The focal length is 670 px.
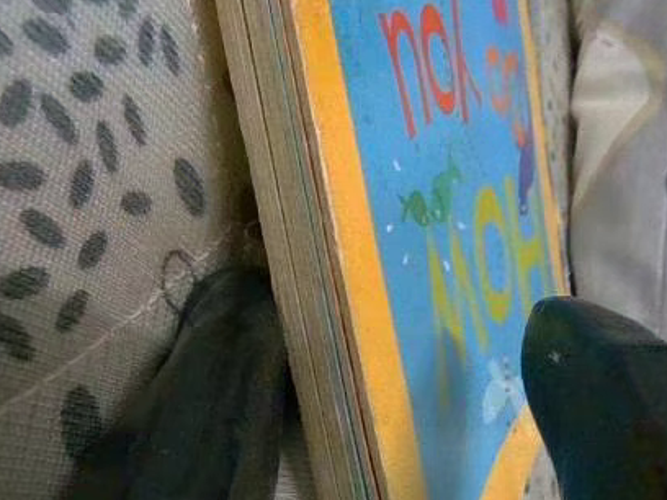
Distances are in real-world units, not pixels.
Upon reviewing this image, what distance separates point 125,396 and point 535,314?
0.193ft

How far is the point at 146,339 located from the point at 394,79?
0.195ft

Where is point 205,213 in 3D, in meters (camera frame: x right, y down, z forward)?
(-0.018, -0.005, 0.095)

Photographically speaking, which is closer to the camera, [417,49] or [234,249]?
[234,249]

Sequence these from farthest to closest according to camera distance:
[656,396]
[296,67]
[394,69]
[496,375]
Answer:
[496,375]
[394,69]
[296,67]
[656,396]

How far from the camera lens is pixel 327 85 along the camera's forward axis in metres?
0.091

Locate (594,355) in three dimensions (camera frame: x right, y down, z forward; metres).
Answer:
(0.032, 0.013, 0.078)

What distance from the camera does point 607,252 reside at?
311 mm

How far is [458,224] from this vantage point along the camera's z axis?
0.431ft

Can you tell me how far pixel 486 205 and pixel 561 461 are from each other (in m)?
0.077

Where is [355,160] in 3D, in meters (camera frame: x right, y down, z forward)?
(0.003, -0.013, 0.096)

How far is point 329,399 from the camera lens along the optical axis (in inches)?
3.49

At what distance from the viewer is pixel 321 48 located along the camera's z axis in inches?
3.58

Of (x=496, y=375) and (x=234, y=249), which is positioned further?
(x=496, y=375)

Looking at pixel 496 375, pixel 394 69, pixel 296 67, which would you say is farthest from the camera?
pixel 496 375

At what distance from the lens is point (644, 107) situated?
0.337m

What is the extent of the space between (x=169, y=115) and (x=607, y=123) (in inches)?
12.15

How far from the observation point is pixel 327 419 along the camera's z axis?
8.9cm

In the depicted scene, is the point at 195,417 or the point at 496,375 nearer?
the point at 195,417

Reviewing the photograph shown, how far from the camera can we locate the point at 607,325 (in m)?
0.083

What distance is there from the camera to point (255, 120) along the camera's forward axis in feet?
0.293

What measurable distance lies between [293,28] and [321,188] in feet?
0.068
